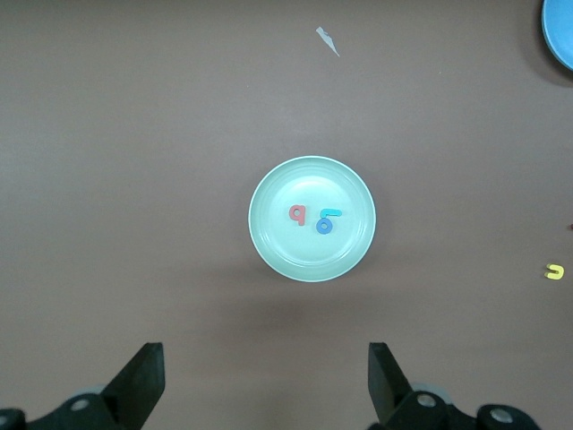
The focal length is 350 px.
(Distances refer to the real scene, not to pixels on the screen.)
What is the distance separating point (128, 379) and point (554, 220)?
65.3 cm

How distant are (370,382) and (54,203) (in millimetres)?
612

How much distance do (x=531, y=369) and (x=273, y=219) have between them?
0.50 meters

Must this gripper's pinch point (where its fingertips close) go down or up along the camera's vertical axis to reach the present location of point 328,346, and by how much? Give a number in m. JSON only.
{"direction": "down", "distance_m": 0.152}

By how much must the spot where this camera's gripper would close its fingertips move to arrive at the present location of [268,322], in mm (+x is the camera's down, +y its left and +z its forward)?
(111, 25, 418)

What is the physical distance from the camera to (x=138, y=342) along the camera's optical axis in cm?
59.2

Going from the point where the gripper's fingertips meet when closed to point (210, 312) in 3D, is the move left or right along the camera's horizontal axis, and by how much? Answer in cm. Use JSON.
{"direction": "left", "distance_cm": 12.2}

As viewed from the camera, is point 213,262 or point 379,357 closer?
point 379,357

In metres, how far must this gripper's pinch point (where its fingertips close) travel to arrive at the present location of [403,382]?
0.07

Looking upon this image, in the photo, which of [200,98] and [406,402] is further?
[200,98]

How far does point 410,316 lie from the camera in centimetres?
57.6

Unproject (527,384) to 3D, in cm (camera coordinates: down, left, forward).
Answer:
(28.0, -40.3, 58.1)

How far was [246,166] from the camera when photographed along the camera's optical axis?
1.834ft

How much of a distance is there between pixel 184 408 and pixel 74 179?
1.418 ft

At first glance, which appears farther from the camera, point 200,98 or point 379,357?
point 200,98

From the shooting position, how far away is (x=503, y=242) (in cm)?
56.0

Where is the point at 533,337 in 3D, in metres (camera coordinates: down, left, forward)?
(0.197, -0.407, 0.573)

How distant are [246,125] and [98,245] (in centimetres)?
31.8

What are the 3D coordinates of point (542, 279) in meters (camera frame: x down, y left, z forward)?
(0.100, -0.415, 0.564)

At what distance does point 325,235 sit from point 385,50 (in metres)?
0.30

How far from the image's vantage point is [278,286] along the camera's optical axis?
576mm

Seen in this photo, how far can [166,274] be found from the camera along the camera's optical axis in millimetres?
580

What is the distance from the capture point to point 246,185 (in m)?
0.56

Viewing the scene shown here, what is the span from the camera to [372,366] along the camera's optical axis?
142 mm

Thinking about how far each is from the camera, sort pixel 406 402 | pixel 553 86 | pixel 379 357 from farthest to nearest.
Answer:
1. pixel 553 86
2. pixel 379 357
3. pixel 406 402

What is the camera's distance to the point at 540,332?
57.2 cm

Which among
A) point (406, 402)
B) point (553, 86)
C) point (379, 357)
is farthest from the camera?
point (553, 86)
